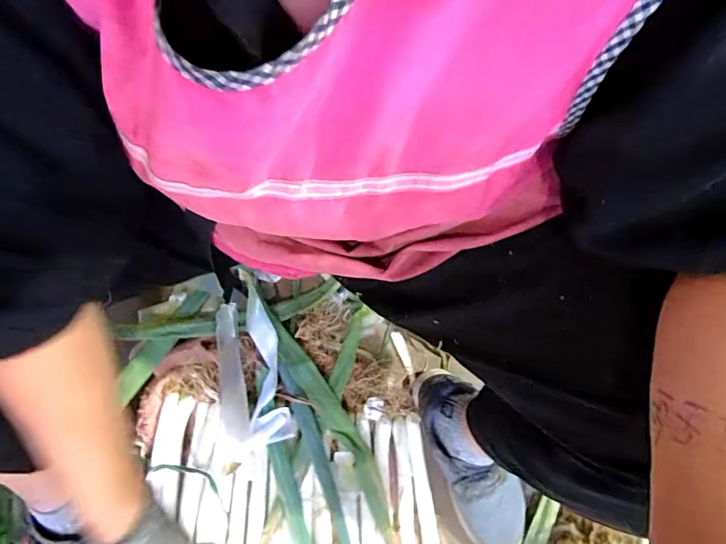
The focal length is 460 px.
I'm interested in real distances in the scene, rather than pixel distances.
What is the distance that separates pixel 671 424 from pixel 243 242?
10.92 inches

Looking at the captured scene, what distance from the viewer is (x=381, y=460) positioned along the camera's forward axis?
63.5cm

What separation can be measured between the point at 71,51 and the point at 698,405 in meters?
0.34

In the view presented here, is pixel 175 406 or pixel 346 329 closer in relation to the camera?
pixel 175 406

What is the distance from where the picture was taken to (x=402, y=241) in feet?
1.09

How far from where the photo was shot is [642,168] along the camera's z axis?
233 mm

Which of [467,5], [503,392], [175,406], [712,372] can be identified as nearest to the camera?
[467,5]

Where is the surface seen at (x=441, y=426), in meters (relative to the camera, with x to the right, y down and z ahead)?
(0.094, 0.191, 0.578)

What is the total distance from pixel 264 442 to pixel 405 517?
21.1cm

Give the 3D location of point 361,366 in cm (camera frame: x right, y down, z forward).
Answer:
(-0.5, 13.8, 67.0)

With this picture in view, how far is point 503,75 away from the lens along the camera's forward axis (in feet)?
0.68

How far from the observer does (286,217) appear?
28.4cm

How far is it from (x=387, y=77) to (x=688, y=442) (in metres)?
0.21

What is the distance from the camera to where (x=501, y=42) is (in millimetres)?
197

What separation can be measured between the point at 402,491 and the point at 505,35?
583mm

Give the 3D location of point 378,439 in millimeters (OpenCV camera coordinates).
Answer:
(18, 234, 646)

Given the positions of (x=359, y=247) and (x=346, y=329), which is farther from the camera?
(x=346, y=329)

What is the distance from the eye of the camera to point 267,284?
0.70m

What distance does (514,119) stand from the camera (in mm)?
227

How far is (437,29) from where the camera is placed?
194 millimetres

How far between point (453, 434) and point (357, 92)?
0.45m

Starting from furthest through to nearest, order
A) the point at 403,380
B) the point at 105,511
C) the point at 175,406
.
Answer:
the point at 403,380
the point at 175,406
the point at 105,511

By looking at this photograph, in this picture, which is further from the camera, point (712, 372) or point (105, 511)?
point (105, 511)
